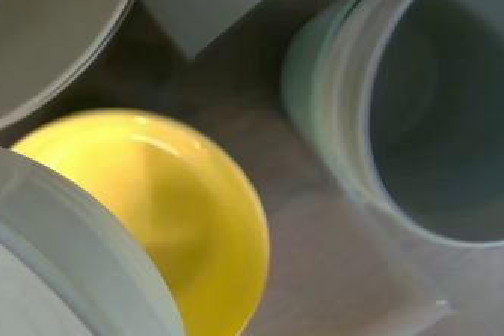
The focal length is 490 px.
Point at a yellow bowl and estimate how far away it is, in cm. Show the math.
Position in the image: (142, 161)
Endpoints: (87, 113), (254, 311)
Size in pixels = sqrt((254 - 87)**2 + (311 - 113)**2) = 259 px
Actual size ~ 10.9 cm
Distance = focal length * actual size / size in pixels = 490 * 10.9 / 259 = 20.6 cm
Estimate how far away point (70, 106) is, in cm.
23.2
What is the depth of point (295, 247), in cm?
26.7
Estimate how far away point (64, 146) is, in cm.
20.8
